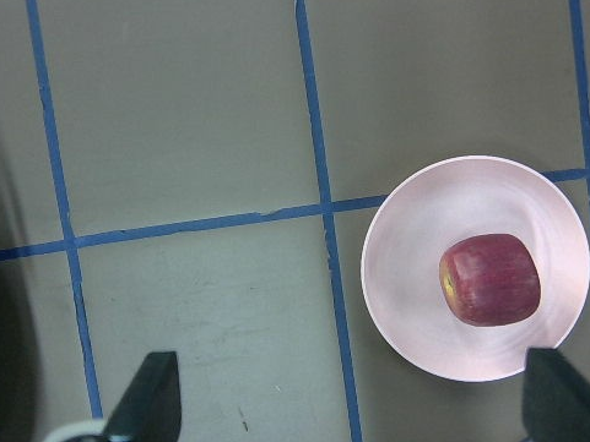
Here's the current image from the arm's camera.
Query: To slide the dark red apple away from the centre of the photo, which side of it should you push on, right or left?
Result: Left
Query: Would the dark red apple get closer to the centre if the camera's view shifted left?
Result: No
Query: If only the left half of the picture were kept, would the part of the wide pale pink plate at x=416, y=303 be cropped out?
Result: Yes
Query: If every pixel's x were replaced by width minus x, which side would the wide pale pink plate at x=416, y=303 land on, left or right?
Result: Left
